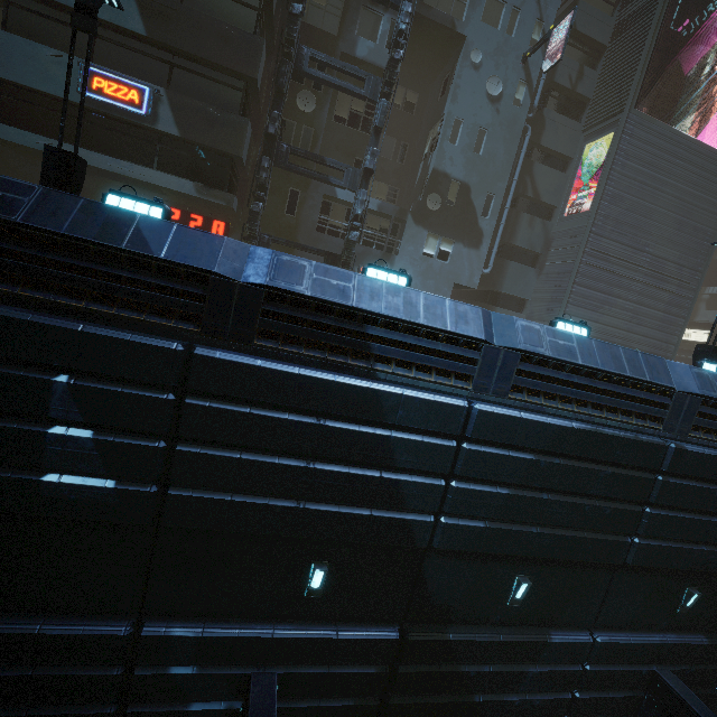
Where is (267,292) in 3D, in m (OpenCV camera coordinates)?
(-1.80, -1.29, 7.07)

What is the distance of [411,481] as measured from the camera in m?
8.01

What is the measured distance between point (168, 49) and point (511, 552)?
67.5 ft

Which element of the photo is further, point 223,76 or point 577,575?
point 223,76

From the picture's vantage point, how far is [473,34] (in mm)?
18453

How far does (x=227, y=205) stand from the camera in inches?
586

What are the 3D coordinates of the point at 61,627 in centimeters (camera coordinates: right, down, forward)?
(-585, 530, 705)

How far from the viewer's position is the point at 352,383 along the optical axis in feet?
24.0

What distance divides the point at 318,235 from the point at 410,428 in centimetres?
1383

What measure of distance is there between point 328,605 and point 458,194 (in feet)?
64.8

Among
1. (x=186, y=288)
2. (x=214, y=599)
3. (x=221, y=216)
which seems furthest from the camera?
(x=221, y=216)

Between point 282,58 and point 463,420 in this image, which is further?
point 282,58

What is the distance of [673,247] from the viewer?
2162 centimetres

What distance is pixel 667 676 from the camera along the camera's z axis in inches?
425

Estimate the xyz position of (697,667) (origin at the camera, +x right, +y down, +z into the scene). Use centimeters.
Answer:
(1086, 989, 1148)

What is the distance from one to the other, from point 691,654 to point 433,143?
24.3 meters

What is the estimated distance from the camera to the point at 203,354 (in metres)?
6.60

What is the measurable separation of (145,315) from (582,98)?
2799 cm

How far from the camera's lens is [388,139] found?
75.3ft

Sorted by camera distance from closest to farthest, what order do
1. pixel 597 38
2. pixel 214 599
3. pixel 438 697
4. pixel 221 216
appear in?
pixel 214 599
pixel 438 697
pixel 221 216
pixel 597 38

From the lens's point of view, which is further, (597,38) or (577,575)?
(597,38)

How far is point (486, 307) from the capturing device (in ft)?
75.8

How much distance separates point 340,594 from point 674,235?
26.7 meters
